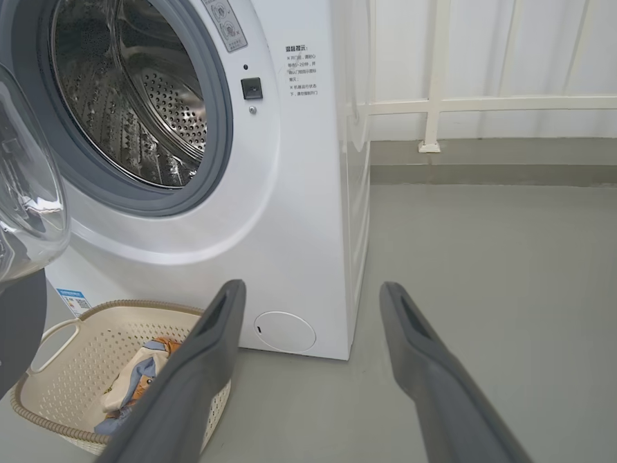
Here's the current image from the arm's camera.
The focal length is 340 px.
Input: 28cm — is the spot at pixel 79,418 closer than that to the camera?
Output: no
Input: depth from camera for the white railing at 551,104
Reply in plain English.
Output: Roughly 99.2cm from the viewpoint.
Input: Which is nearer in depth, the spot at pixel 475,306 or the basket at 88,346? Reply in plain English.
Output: The basket at 88,346 is closer to the camera.
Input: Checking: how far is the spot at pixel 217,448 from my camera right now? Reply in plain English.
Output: Estimated at 48.9cm.
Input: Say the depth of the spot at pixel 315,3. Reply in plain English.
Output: Depth: 29.9cm.
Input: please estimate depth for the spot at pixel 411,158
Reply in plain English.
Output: 111.1cm from the camera.
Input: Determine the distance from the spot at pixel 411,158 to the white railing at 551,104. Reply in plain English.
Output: approx 41.6cm
